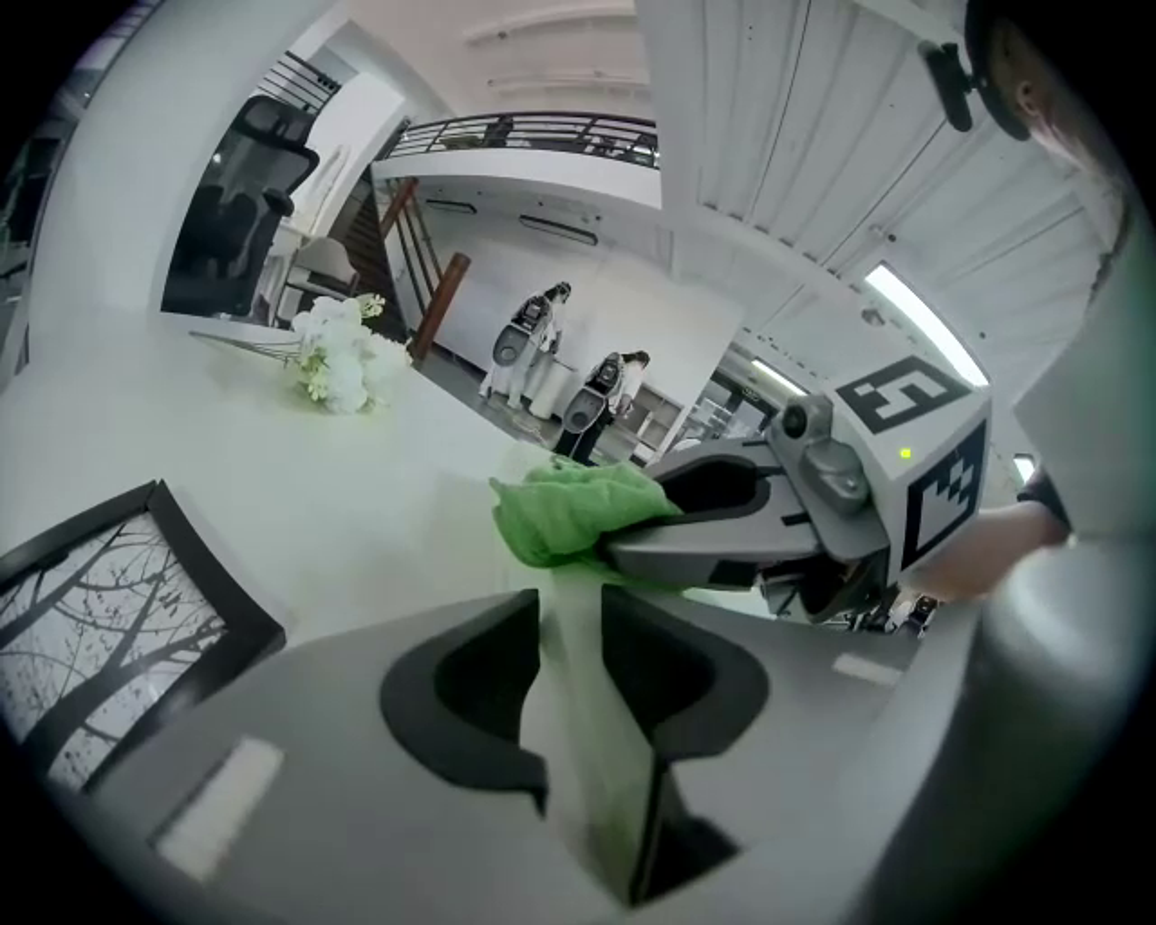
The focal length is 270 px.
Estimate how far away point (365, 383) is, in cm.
24.8
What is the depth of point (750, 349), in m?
3.570
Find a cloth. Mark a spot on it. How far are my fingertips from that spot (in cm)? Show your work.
Where the fingertips would meet: pixel (588, 582), depth ≈ 11.0 cm
Cloth: pixel (560, 512), depth ≈ 12.3 cm
Ahead = object depth - fingertip depth = 12.3 - 11.0 = 1.3 cm
Right of the fingertips ≈ -1.2 cm
Down from the fingertips ≈ -2.8 cm
Total distance = √(ahead² + right² + down²) = √(1.3² + (-1.2)² + (-2.8)²) = 3.3 cm
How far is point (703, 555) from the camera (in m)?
0.109
